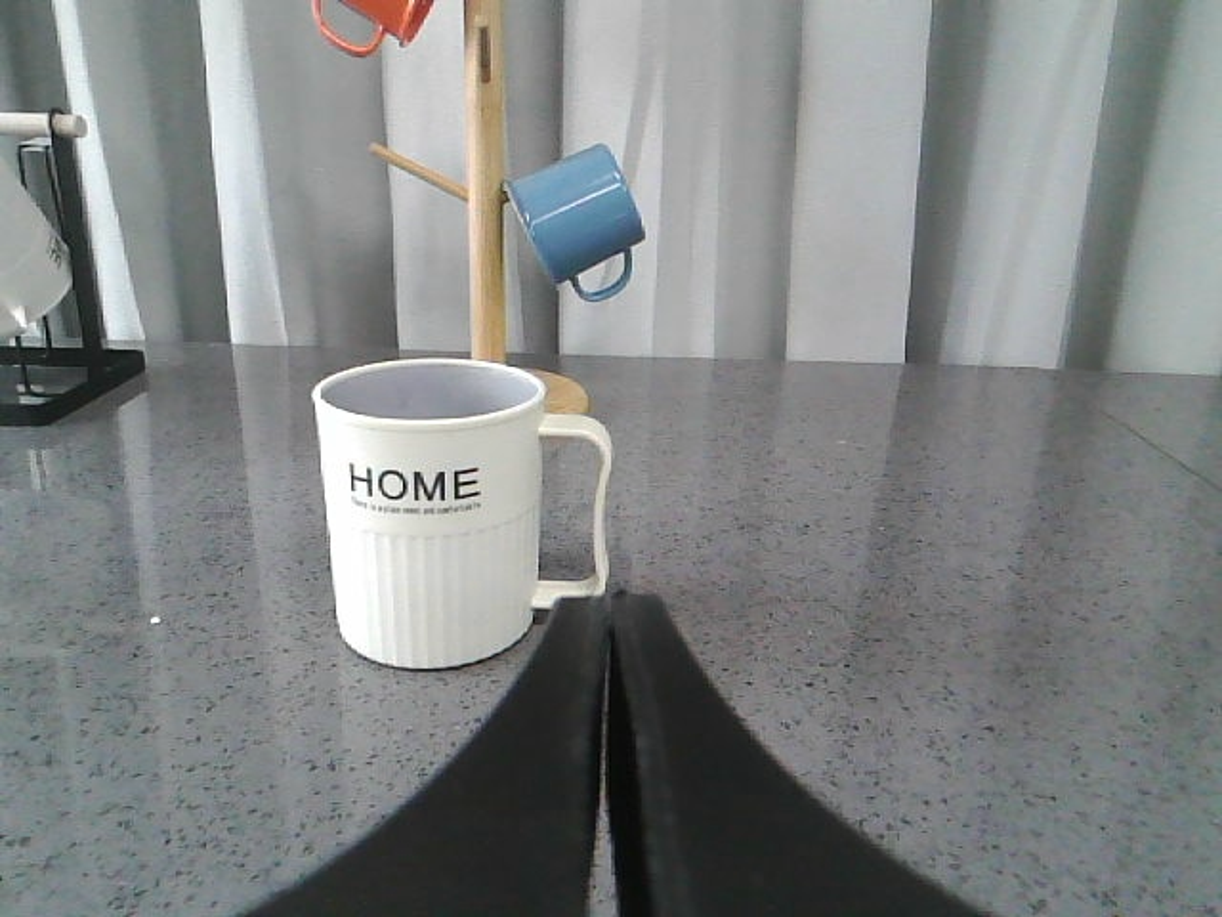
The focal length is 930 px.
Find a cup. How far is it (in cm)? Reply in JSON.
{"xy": [434, 512], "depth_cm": 30.1}
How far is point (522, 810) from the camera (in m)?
0.07
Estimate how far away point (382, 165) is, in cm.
70.0
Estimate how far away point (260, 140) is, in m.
0.67
